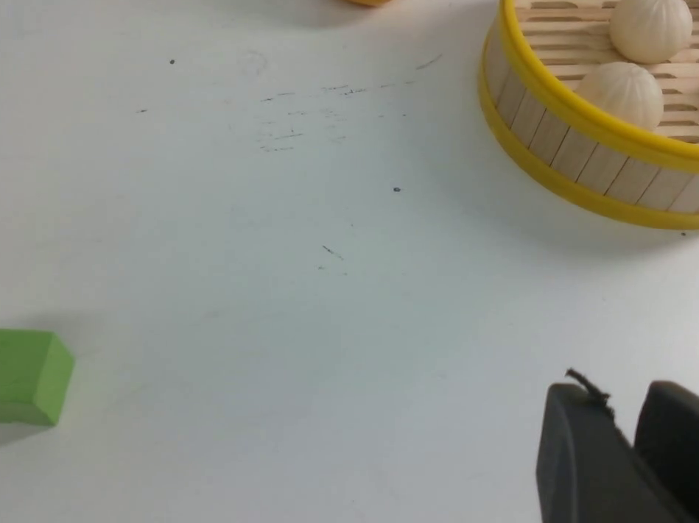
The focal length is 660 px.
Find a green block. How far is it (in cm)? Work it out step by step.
Position in the image: (18, 365)
Edge pixels: (11, 421), (17, 329)
Size in pixels = sqrt((17 - 11)^2 + (421 - 329)^2) = 92 px
True size: about 4.2 cm
Depth = focal length * true size / size in pixels = 660 * 4.2 / 92 = 30.1 cm
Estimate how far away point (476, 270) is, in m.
0.377
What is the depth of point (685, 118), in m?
0.407
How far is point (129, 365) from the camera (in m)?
0.329
